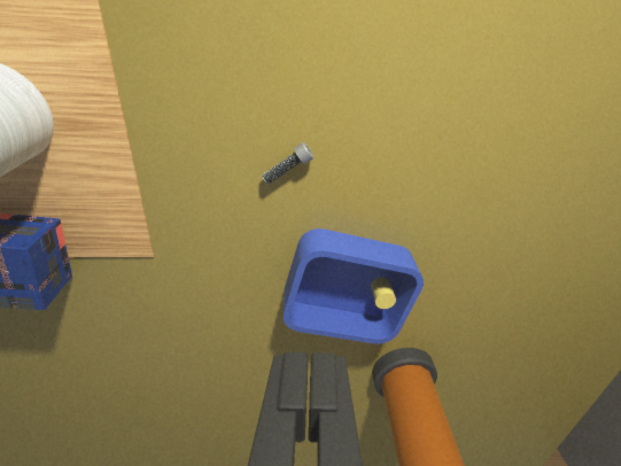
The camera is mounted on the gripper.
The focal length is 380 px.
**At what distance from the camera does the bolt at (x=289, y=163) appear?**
36.9 cm

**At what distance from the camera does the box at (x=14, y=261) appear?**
36.1 cm

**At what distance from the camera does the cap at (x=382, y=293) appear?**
43.3 cm

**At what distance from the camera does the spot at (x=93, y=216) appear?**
40.4 cm

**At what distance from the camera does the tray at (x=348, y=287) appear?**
46.5 cm

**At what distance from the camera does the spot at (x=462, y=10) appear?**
31.9 cm

